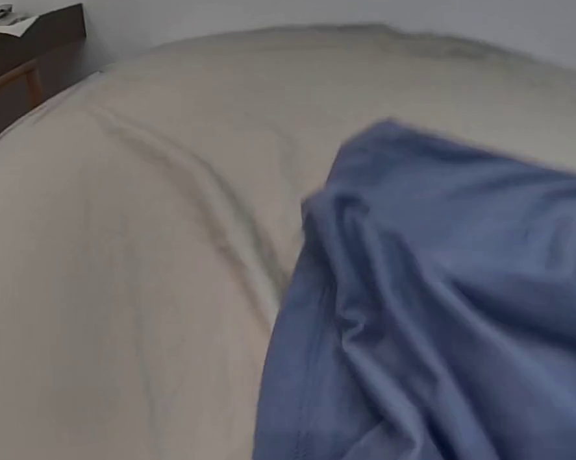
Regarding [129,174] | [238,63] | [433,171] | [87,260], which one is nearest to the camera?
[87,260]

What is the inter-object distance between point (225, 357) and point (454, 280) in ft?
0.371

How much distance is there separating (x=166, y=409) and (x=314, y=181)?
0.568 ft

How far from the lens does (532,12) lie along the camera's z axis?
850 mm

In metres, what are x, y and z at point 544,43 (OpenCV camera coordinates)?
(0.717, -0.643, 0.886)

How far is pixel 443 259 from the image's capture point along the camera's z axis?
17.8 centimetres

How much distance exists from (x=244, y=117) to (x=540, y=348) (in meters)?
0.341

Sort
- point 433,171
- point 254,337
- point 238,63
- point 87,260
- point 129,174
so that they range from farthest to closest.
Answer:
point 238,63 → point 129,174 → point 433,171 → point 87,260 → point 254,337

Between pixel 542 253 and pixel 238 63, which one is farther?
pixel 238 63

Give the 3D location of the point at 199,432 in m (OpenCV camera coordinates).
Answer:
(-0.036, 0.070, 0.119)

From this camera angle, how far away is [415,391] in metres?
0.127

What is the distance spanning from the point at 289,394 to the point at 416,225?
0.387 feet

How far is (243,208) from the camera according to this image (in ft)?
0.767

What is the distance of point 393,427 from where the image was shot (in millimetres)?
119

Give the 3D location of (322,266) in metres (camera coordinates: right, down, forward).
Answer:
(0.016, 0.017, 0.172)

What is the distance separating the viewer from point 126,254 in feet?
0.698

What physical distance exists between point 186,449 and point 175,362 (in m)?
0.040

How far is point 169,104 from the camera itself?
467 millimetres

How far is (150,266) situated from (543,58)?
124.2 centimetres

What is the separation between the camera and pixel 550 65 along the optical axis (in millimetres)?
837

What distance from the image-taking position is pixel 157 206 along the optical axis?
0.828 feet

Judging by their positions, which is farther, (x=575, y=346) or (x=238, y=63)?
(x=238, y=63)

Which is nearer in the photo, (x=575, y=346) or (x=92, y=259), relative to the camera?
(x=575, y=346)
